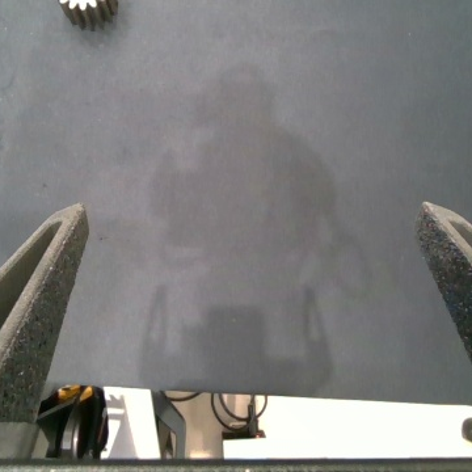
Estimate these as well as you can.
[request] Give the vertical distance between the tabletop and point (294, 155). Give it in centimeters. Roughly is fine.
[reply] 0cm
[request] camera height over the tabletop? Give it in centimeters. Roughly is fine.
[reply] 31cm
